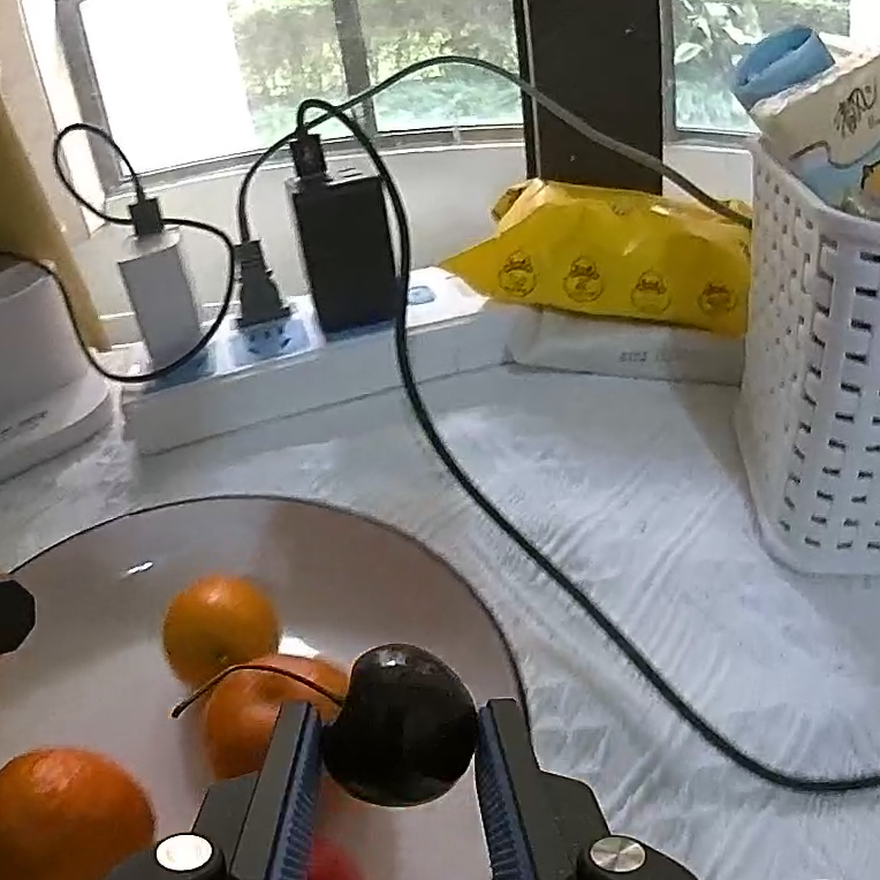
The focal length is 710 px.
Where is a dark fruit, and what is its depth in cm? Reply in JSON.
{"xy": [400, 728], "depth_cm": 11.3}
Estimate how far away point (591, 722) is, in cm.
17.6
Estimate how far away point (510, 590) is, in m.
0.214
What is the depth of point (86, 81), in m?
1.476
